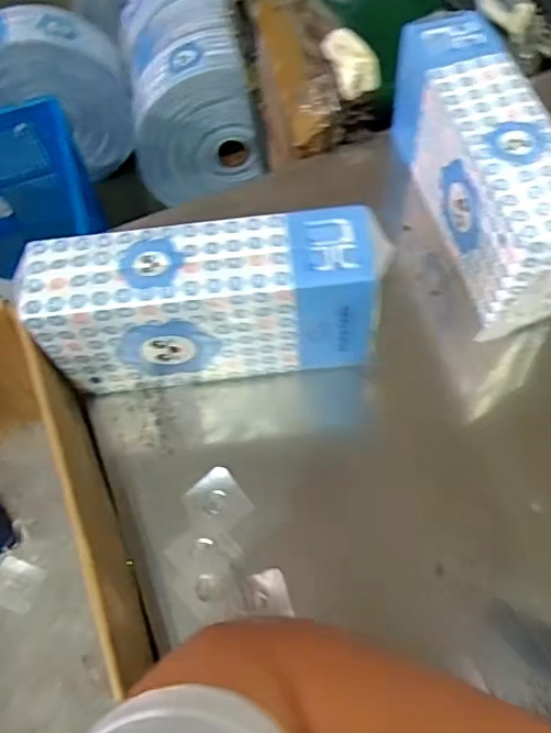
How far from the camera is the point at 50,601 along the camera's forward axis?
793mm

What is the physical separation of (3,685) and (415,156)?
2.661 feet

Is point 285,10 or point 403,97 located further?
point 285,10

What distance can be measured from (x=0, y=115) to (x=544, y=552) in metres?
1.60

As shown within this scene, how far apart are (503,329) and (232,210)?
0.47 meters

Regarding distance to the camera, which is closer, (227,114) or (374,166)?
(374,166)

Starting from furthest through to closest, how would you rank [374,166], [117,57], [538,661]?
[117,57], [374,166], [538,661]

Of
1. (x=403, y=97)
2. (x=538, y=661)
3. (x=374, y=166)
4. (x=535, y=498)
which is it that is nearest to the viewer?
(x=538, y=661)

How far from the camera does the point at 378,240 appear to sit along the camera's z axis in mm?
594

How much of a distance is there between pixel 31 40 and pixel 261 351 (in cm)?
150.3

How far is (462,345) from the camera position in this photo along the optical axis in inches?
30.66

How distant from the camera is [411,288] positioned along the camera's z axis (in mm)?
780

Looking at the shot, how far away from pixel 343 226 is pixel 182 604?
1.244ft

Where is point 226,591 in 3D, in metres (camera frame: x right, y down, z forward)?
(-0.045, 0.208, 0.586)

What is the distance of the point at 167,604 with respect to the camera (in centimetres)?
58.3

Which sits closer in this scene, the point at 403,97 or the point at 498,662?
the point at 498,662

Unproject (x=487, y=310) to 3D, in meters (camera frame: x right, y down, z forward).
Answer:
(0.234, -0.062, 0.696)

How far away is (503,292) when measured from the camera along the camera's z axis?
2.129 feet

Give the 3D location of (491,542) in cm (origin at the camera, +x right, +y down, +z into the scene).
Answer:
(19.9, 16.2, 58.1)

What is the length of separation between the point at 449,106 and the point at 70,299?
42.7cm

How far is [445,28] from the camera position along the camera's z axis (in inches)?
28.08

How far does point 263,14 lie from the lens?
1048 mm

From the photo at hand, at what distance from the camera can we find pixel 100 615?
1.635 feet
